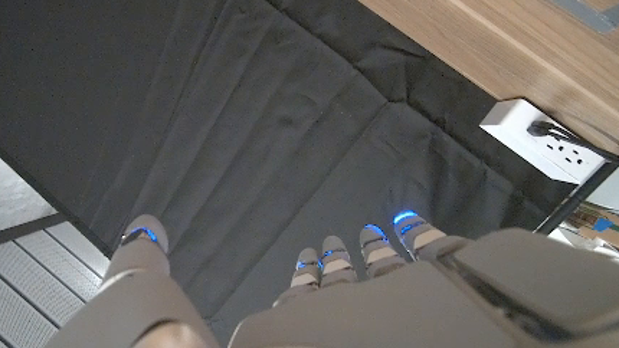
Distance of the spot at pixel [22, 307] from the lens? Roughly is fine. Around 1123 mm
camera to the spot at pixel [146, 53] distance pls
Roughly is fine. Around 737 mm
Report the depth value at the spot at pixel [278, 42]. Roughly is fine. Around 701 mm
Let me know the depth of the spot at pixel [415, 29]. Roughly is fine. Around 565 mm
distance from camera to the spot at pixel [182, 17]? Roughly is fine. Around 710 mm
